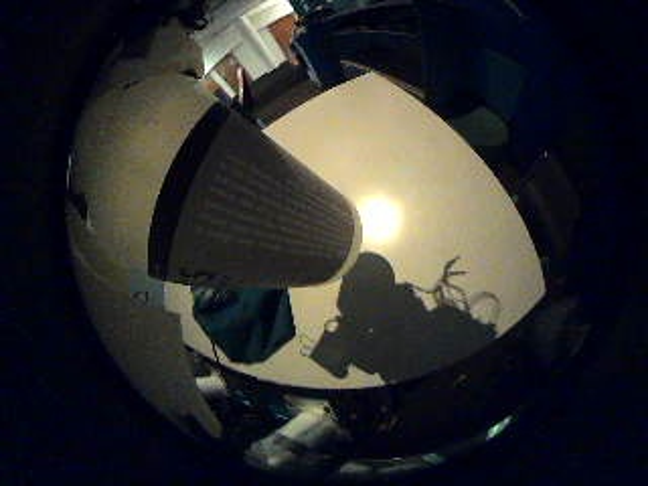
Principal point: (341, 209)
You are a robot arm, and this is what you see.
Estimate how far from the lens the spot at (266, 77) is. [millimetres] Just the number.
3594
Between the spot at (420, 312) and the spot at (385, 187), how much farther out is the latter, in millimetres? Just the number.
99
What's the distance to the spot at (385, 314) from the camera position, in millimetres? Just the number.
192
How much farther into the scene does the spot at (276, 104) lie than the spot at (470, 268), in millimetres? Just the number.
2714
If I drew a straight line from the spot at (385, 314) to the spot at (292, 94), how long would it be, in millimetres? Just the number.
3885
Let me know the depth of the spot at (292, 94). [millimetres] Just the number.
2818
